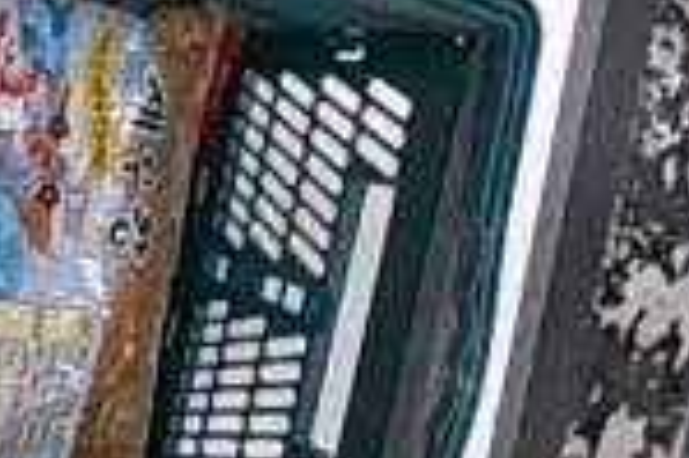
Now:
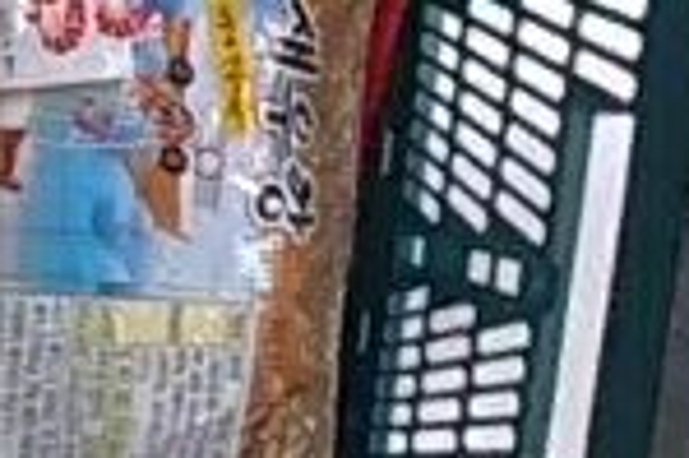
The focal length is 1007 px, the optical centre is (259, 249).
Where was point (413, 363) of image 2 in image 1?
[212, 360]
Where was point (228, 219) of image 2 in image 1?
[87, 244]
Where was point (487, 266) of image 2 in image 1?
[278, 288]
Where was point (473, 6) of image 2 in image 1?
[284, 81]
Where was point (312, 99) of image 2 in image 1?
[157, 153]
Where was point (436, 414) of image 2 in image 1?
[228, 402]
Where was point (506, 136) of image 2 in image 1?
[300, 188]
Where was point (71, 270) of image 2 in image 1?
out of view
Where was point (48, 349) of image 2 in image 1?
out of view
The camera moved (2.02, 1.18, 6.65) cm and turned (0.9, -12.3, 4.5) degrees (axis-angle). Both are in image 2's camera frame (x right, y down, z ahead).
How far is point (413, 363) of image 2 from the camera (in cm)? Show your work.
Same point in image 1: (212, 360)
Lens distortion: small
Corrected for the turn = (212, 360) rotated by (-0.9, 12.3, -4.5) degrees = (439, 373)
Shift in x = 439 - 413 = 26 px
Pixels from centre = 439 - 259 = 180 px
Depth = (focal length * move right - pixels from centre * move ahead) / shift = (1007 * 2.02 - 180 * 6.65) / 26 = (2034.14 - 1197) / 26 = 837.14 / 26 = 32.2 cm
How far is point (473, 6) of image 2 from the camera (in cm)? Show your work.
Same point in image 1: (284, 81)
Lens distortion: small
Corrected for the turn = (284, 81) rotated by (-0.9, 12.3, -4.5) degrees = (491, 83)
Shift in y = 83 - 6 = 77 px
Pixels from centre = 83 - 249 = -166 px
Depth = (focal length * move down - pixels from centre * move ahead) / shift = (1007 * 1.18 - (-166) * 6.65) / 77 = (1188.26 - (-1103.9)) / 77 = 2292.16 / 77 = 29.8 cm
